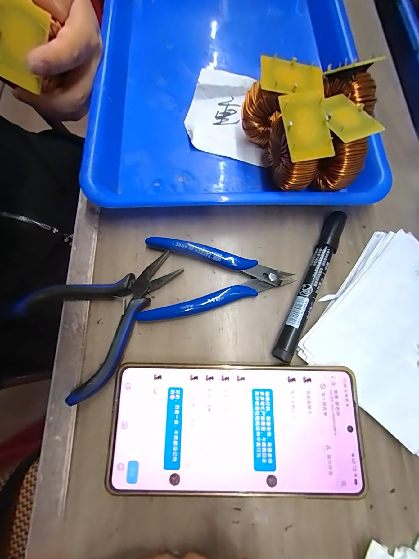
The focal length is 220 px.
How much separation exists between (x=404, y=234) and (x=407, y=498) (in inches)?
7.42

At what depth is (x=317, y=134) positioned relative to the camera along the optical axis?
0.155m

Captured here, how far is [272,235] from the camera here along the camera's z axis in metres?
0.201

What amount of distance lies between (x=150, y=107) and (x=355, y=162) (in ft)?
0.660

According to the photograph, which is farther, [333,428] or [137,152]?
[137,152]

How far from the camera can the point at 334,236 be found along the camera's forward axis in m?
0.185

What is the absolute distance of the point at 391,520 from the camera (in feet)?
0.483

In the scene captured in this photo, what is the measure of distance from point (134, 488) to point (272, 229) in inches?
8.35

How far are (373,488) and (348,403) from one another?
6.0cm

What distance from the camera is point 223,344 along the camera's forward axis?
0.176 metres

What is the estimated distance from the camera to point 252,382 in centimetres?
15.7

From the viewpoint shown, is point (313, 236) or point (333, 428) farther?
point (313, 236)

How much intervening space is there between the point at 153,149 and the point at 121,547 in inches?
11.98

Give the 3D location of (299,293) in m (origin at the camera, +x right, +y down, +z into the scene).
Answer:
(0.070, 0.011, 0.175)

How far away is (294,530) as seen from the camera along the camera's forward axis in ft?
0.475

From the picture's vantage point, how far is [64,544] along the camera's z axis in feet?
0.457

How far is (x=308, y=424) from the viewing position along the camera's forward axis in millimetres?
151

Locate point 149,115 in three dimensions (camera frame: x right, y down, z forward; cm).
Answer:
(-6.1, -16.6, 22.8)

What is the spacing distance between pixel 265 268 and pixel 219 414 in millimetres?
112

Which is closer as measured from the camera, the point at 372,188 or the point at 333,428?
the point at 333,428

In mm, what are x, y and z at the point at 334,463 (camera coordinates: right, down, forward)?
(81, 119, 145)
